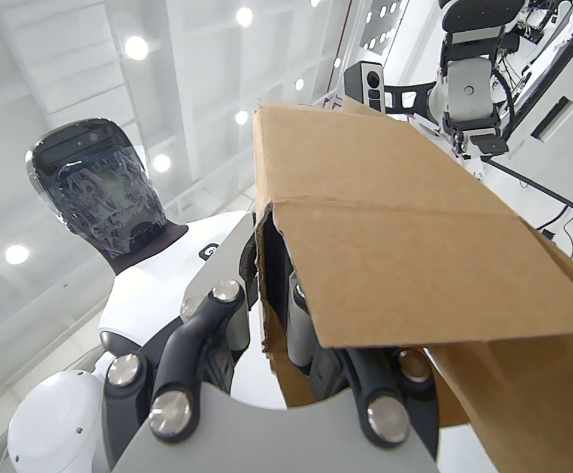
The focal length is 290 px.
From the camera's point of view, is the surface at (121, 220) more than 0.2 m away? Write 1 for yes and 0 for no.
=> 1
please estimate depth for the surface at (141, 188)
No need to be exact.
=> 0.5 m
Depth of the surface at (392, 14) from the viewer? No need to be exact.
=> 6.0 m
Estimate the real-world distance between the surface at (8, 274) and the surface at (282, 25). No need to be exact.
=> 5.7 m
